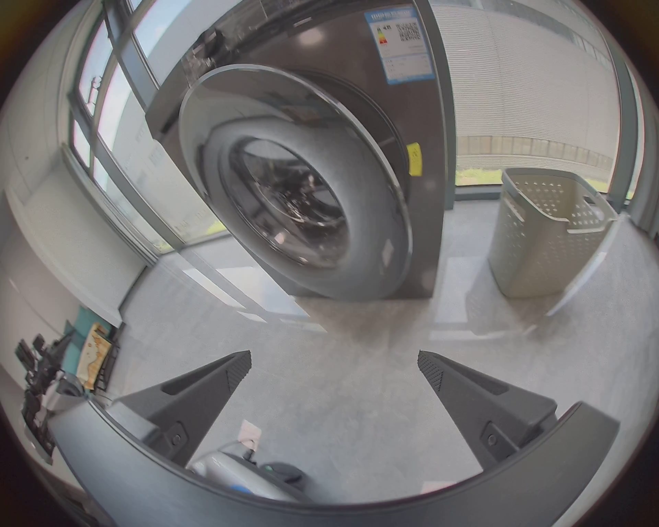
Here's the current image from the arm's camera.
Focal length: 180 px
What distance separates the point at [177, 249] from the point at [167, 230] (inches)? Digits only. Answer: 12.1
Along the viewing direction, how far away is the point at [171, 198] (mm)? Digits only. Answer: 1380
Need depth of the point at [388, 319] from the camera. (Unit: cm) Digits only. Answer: 58.2
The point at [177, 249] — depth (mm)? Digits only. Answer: 1978
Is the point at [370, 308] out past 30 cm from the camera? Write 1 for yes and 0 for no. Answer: 1
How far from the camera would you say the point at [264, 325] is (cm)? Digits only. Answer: 74.7
